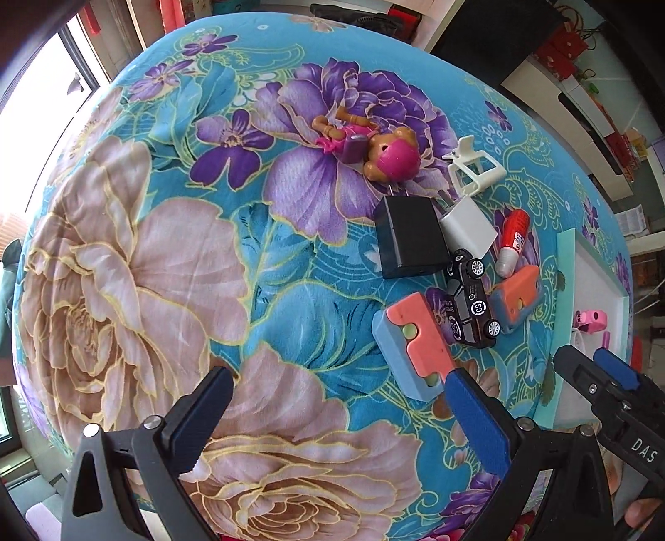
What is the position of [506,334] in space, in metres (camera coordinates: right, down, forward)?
(0.152, 0.037, 0.191)

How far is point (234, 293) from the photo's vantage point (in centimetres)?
15.1

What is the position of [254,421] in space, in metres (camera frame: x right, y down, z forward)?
(-0.054, 0.084, 0.145)

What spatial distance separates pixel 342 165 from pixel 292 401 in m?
0.169

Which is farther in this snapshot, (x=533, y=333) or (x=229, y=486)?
(x=533, y=333)

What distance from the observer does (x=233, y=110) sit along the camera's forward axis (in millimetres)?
156

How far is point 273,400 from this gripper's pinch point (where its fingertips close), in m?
0.056

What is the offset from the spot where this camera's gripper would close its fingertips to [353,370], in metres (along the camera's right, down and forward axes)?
(0.011, 0.015, 0.029)

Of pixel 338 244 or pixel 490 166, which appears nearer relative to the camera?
pixel 338 244

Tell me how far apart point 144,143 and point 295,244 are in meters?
0.157

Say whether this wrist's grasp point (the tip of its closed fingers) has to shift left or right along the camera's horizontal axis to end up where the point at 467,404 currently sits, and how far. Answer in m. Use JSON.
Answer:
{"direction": "right", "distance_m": 0.051}

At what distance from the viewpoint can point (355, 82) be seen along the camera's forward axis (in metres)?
0.185

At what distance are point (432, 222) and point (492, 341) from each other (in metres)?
0.092

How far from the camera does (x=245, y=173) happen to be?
6.24 inches

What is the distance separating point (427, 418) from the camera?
6.55 inches

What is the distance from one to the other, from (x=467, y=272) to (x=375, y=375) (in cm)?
9.2

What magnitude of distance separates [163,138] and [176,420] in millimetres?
198

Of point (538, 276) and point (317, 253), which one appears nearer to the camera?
point (317, 253)

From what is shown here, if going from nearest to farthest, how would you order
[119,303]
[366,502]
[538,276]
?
[119,303], [366,502], [538,276]

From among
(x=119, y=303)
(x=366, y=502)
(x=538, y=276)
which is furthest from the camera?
(x=538, y=276)

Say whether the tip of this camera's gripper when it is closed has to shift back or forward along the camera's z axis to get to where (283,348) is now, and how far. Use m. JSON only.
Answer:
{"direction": "forward", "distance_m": 0.023}

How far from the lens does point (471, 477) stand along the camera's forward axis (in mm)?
170

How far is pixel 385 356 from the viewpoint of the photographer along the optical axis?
15.9 centimetres

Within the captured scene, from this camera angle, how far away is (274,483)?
0.470ft

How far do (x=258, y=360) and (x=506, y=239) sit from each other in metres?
0.224

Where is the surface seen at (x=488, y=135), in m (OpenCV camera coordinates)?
(0.170, -0.177, 0.208)

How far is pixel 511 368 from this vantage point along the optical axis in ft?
0.619
